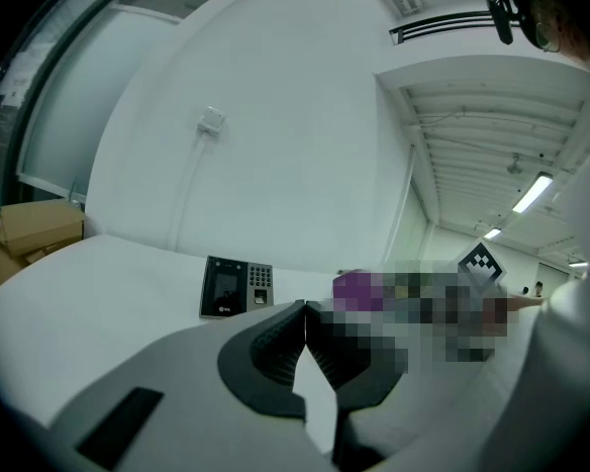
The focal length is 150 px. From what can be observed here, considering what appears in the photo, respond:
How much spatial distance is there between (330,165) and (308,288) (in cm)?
70.9

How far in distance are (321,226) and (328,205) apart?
0.467 feet

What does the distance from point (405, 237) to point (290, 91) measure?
10.702 feet

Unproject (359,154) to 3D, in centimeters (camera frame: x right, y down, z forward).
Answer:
(46.3, -60.0, 97.3)

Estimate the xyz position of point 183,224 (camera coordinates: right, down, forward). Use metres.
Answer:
(-0.432, -0.041, 0.521)

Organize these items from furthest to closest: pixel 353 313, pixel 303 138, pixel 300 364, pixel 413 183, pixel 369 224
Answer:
1. pixel 413 183
2. pixel 369 224
3. pixel 303 138
4. pixel 300 364
5. pixel 353 313

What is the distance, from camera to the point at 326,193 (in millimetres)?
894

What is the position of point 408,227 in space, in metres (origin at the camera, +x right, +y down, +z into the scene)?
(2.372, -0.161, 2.714)

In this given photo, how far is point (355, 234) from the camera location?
120.3 cm

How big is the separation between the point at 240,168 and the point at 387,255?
6.129 ft

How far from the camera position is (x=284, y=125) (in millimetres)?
625

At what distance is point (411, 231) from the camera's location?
296.0 cm

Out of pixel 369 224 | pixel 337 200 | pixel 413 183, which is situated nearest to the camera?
pixel 337 200

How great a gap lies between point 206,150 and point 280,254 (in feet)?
1.942

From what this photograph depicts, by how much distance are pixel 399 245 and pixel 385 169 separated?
1931 millimetres

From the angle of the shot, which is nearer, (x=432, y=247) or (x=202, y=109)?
(x=202, y=109)

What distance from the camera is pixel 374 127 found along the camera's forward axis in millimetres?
1006

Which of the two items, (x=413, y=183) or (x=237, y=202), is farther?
(x=413, y=183)

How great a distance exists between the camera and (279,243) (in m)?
0.791

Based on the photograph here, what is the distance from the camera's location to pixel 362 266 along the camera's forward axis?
1445 millimetres

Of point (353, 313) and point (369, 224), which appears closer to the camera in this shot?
point (353, 313)

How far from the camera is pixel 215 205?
22.54 inches

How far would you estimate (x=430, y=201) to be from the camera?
2.956 metres
